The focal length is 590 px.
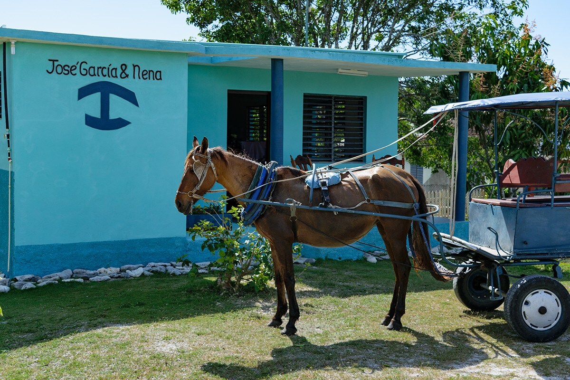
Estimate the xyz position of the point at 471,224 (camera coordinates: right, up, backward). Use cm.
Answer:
(227, -42, -718)

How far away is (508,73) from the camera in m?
13.7

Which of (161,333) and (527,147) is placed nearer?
(161,333)

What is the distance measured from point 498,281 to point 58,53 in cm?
719

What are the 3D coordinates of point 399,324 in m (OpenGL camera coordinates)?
(1.31, -1.54, -6.74)

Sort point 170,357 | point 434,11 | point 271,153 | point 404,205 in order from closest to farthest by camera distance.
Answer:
1. point 170,357
2. point 404,205
3. point 271,153
4. point 434,11

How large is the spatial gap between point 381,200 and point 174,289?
3505 mm

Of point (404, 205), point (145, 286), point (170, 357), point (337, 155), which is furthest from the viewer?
point (337, 155)

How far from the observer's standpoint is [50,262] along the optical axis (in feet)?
30.3

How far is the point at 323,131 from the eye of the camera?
1292 centimetres

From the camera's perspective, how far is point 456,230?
1227cm

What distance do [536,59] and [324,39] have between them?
917 centimetres

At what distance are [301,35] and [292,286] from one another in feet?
52.7

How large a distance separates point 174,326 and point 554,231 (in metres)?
4.37

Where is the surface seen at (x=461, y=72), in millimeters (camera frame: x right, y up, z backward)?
(3646, 2422, -12148)

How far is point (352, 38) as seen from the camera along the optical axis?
21172 millimetres

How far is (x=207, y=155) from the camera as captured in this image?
634 centimetres

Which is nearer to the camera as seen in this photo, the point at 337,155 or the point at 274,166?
the point at 274,166

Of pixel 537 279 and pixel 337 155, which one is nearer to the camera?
pixel 537 279

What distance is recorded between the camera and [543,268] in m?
10.8

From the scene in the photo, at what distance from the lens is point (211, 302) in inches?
310

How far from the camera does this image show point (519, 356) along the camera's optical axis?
19.3 feet

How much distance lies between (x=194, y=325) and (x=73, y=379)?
1.83 metres
